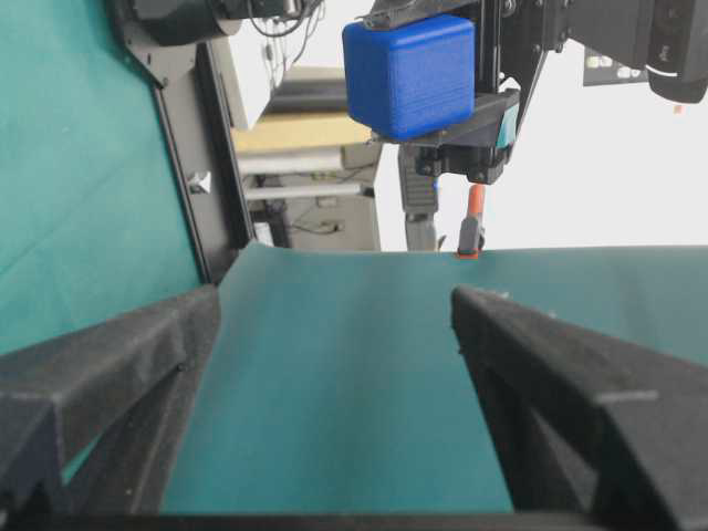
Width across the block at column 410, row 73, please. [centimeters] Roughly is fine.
5
